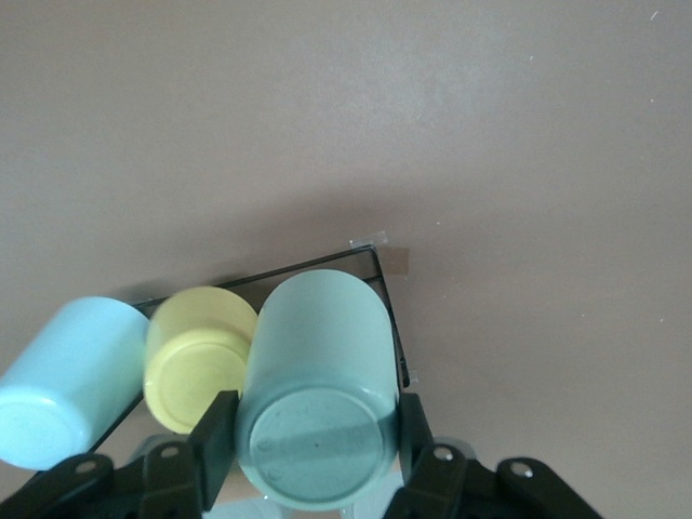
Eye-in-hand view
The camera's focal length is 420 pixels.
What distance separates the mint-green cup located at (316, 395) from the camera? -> 13.4 cm.
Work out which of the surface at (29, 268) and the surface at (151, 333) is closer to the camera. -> The surface at (151, 333).
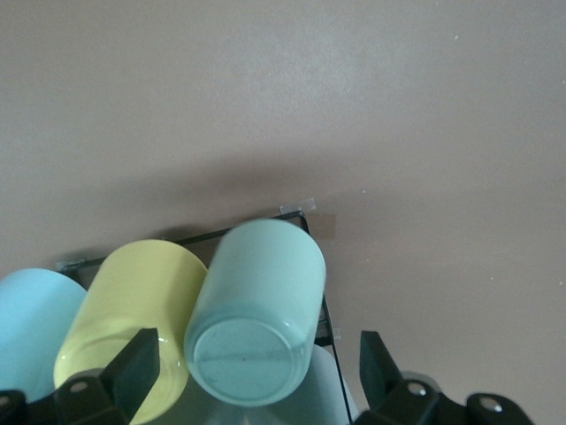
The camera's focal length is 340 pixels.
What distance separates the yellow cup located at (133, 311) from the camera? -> 16.8 cm.
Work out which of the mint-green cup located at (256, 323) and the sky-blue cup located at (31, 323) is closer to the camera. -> The mint-green cup.
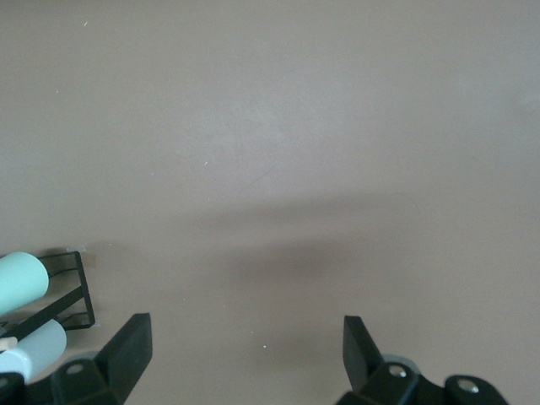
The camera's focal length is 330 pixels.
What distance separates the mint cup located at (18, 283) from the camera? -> 41.9 cm.
